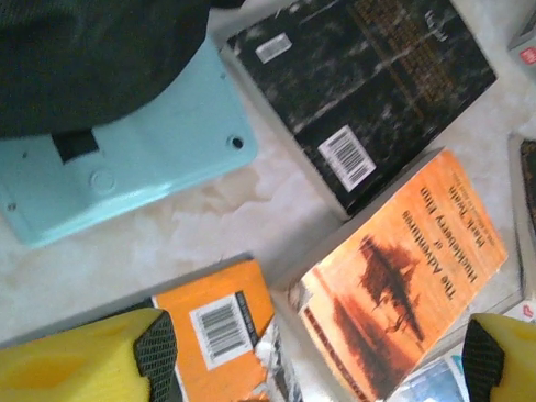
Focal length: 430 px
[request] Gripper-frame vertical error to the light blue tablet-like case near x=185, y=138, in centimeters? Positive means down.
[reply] 2.1
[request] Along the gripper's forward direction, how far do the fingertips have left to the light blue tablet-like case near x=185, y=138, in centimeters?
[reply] 16.8
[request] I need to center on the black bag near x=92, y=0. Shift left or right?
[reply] left
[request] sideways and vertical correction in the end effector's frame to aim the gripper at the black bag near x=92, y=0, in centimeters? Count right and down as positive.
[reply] (-8.4, -6.0)
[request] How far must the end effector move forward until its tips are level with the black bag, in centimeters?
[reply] 10.1
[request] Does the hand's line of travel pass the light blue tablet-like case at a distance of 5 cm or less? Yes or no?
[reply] no
